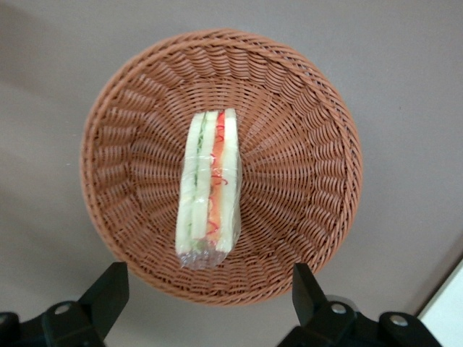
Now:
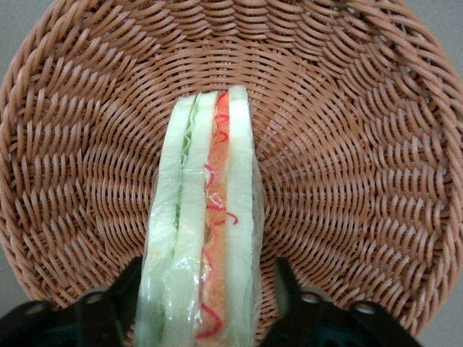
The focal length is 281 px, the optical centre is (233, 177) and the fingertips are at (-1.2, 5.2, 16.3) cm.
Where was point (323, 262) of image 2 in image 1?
[282, 218]
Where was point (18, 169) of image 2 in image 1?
[97, 154]
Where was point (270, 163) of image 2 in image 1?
[249, 154]
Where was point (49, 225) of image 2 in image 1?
[110, 190]
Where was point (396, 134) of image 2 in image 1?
[323, 139]
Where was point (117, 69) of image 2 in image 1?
[157, 94]
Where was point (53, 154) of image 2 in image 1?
[115, 145]
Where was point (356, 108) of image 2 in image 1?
[302, 122]
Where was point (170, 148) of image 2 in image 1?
[191, 144]
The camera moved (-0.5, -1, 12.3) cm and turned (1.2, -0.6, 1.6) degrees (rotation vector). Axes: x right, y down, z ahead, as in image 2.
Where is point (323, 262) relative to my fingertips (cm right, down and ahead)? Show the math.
Match in image 1: (282, 218)
Lens distortion: small
Corrected for the turn = (282, 218) rotated by (-1.2, 0.6, -1.6) degrees = (286, 223)
Disparity in y = 223 - 262 = -39 px
Pixels from centre = 223 - 177 = 46 px
Depth = (focal length * move down - pixels from centre * move ahead) / disparity = (281 * (-1) - 46 * 12.3) / (-39) = (-281 - 565.8) / (-39) = -846.8 / (-39) = 21.7 cm
Right of the camera = (x - centre x) * depth / focal length = (323 - 233) * 21.7 / 281 = 7.0 cm
Down from the camera = (y - centre y) * depth / focal length = (262 - 177) * 21.7 / 281 = 6.6 cm
Offset = (right, down, depth) - fingertips = (7.0, 6.6, 21.7) - (-1.2, 5.2, 16.3) = (8.2, 1.4, 5.4) cm
Would the fingertips close on that exact spot? no
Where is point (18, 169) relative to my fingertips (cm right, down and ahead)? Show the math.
Match in image 1: (97, 154)
Lens distortion: small
Corrected for the turn = (97, 154) rotated by (-1.2, 0.6, -1.6) degrees = (100, 164)
Disparity in x = 100 - 18 = 82 px
Pixels from centre = 100 - 233 = -133 px
Depth = (focal length * move right - pixels from centre * move ahead) / disparity = (281 * (-0.5) - (-133) * 12.3) / 82 = (-140.5 - (-1635.9)) / 82 = 1495.4 / 82 = 18.2 cm
Right of the camera = (x - centre x) * depth / focal length = (18 - 233) * 18.2 / 281 = -13.9 cm
Down from the camera = (y - centre y) * depth / focal length = (169 - 177) * 18.2 / 281 = -0.5 cm
Offset = (right, down, depth) - fingertips = (-13.9, -0.5, 18.2) - (-1.2, 5.2, 16.3) = (-12.7, -5.7, 1.9) cm
Would the fingertips close on that exact spot? no
